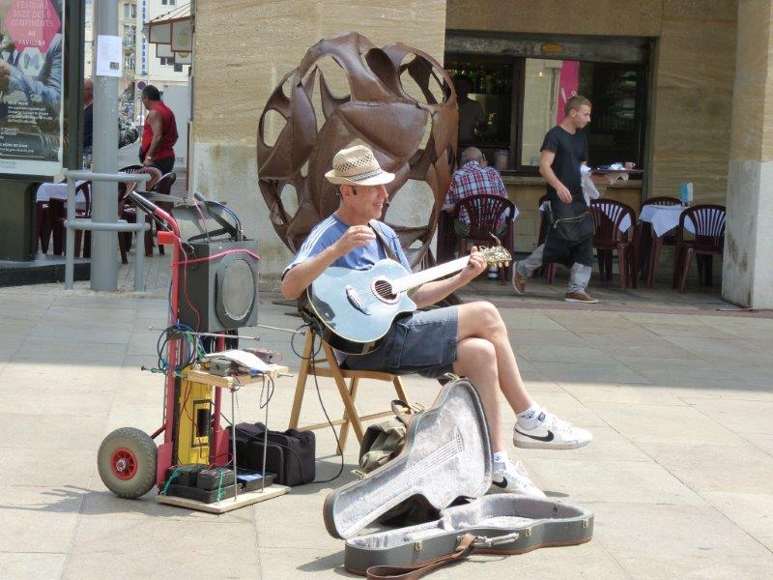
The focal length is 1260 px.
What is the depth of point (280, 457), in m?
5.051
